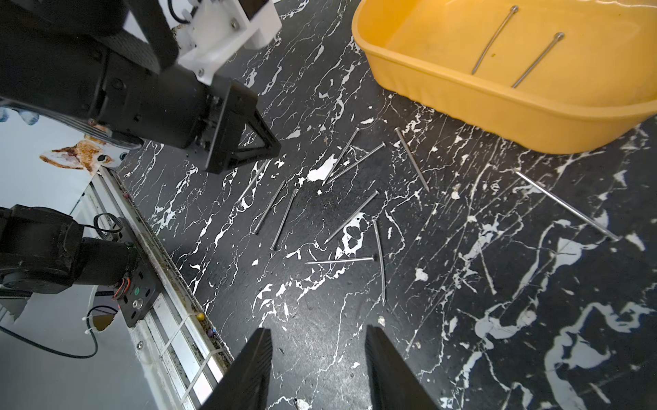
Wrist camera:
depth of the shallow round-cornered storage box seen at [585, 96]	18.6 centimetres
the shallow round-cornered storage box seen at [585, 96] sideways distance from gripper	21.4 centimetres to the right
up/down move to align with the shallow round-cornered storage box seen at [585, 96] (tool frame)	8.0 centimetres up
